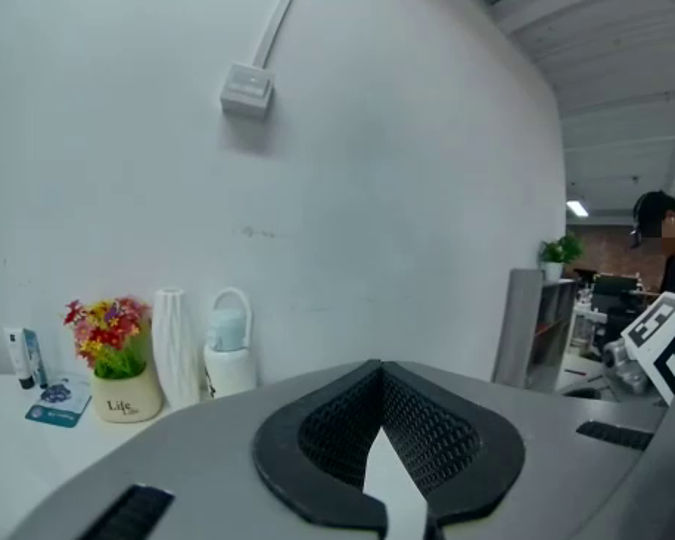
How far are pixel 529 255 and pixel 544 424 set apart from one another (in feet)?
3.943

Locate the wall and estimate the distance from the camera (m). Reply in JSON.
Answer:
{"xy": [370, 96], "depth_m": 0.450}

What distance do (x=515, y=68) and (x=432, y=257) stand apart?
1.266m

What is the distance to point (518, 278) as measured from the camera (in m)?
0.758

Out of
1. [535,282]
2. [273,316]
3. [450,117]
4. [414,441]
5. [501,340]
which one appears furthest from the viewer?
[501,340]

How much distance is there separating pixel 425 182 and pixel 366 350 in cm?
47.2

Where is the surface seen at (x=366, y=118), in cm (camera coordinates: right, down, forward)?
(5.8, -35.8, 45.6)

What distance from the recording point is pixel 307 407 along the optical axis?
0.237ft

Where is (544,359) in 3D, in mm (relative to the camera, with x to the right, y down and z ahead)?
(1231, 585, 969)

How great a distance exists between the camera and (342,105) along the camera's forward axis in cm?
43.2

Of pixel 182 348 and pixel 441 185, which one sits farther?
pixel 441 185

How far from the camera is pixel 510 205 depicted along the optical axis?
0.732m

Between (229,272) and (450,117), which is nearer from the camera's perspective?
(229,272)

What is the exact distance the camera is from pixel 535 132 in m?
0.808

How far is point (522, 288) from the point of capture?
737 mm

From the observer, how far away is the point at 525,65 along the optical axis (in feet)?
2.444

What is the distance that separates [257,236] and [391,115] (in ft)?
1.434

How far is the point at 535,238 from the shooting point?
2.847ft
